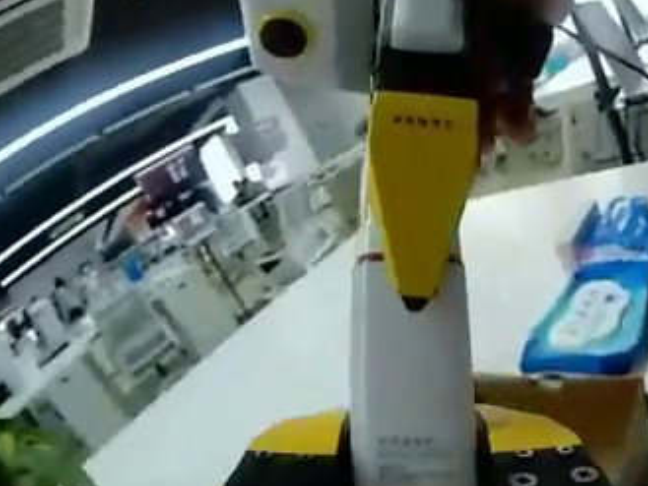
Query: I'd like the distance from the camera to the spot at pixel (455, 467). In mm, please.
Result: 78 mm.
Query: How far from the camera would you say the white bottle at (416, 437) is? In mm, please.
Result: Approximately 82 mm.
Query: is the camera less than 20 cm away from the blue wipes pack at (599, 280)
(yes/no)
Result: No.
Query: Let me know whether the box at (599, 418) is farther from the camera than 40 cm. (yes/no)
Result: No.
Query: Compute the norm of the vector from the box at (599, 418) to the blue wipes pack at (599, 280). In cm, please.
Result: Around 22.3 cm.
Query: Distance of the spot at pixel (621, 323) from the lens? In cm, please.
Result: Somewhere near 32.3 cm.
